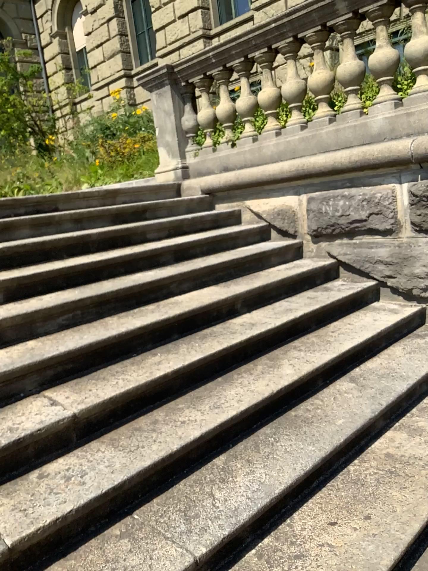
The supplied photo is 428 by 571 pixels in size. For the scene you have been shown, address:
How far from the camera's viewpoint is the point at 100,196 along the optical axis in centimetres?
389

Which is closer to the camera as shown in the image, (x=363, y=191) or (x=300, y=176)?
(x=363, y=191)

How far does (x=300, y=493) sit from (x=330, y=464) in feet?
0.81

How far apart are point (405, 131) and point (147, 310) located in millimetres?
2038

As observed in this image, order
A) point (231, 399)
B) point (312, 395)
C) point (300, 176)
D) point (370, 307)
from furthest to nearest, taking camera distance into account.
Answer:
1. point (300, 176)
2. point (370, 307)
3. point (312, 395)
4. point (231, 399)

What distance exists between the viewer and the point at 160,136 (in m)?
4.95

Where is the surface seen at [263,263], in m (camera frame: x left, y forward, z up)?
(-0.38, 3.59, 0.12)

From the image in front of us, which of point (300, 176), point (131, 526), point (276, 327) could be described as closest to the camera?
point (131, 526)

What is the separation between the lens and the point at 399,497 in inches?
68.6

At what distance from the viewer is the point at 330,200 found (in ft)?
11.1

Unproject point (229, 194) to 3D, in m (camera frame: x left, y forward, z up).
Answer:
(-0.14, 3.98, 0.71)

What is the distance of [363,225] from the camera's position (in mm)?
3324

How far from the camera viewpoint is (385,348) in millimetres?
2855

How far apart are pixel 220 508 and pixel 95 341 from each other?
3.31 ft

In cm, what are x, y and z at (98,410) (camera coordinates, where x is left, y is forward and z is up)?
(45, 189, -52)

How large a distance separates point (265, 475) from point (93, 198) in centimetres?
276

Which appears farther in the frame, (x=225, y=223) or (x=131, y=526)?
(x=225, y=223)

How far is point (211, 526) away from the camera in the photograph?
1.52m

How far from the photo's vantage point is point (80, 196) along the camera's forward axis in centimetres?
383

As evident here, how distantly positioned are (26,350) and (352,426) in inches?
56.8

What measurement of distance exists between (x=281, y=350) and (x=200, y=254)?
1.12 m

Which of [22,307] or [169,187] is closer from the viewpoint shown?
[22,307]

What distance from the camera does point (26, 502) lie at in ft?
4.86
